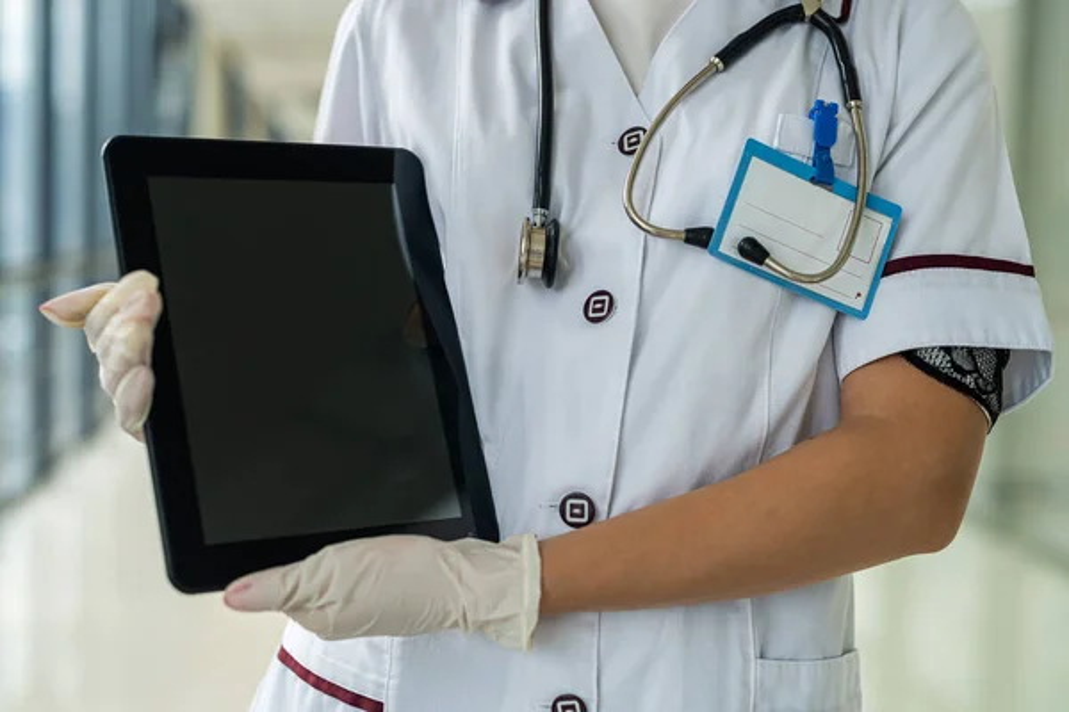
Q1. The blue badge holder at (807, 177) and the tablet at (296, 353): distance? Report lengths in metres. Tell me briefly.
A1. Somewhere around 0.311 m.

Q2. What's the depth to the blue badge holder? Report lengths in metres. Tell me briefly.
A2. Depth: 0.984 m.

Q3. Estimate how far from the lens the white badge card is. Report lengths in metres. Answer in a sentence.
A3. The depth is 0.984 m.

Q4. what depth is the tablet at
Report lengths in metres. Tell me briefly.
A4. Close to 0.965 m.

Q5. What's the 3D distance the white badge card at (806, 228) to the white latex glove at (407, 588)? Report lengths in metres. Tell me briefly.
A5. approx 0.307 m

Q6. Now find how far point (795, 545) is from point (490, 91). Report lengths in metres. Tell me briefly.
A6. About 0.335 m apart.

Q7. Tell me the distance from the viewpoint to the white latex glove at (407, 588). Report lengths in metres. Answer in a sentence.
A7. I'd estimate 0.932 m.

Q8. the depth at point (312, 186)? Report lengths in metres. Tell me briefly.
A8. Roughly 0.982 m from the viewpoint.

